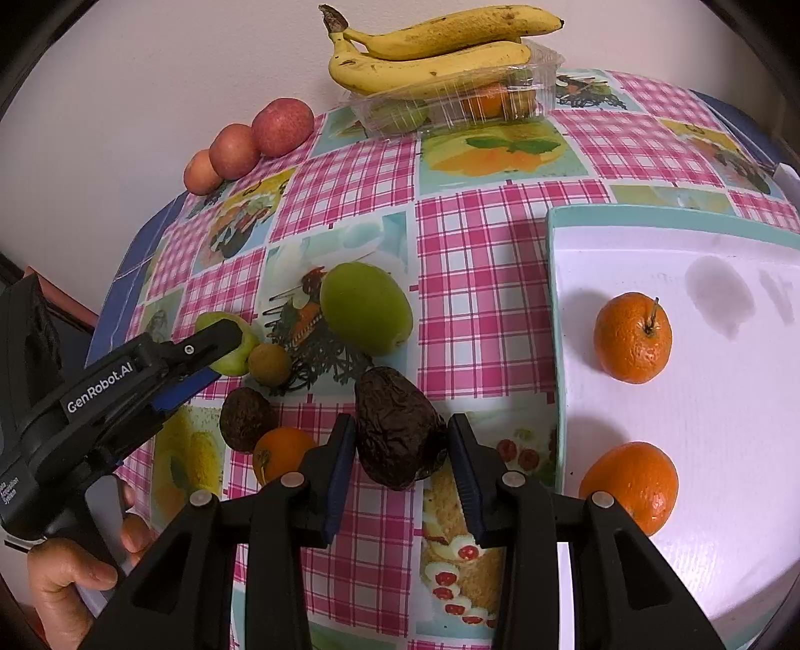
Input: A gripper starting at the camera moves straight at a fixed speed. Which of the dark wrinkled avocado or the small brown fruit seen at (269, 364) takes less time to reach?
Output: the dark wrinkled avocado
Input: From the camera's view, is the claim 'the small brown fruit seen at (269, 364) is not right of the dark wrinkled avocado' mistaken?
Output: no
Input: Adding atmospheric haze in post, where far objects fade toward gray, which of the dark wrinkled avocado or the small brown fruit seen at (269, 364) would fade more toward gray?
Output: the small brown fruit
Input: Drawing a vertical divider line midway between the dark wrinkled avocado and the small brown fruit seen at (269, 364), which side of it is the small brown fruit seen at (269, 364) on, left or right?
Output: left
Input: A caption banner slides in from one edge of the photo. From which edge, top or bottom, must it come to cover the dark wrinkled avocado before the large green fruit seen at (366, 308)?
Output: bottom
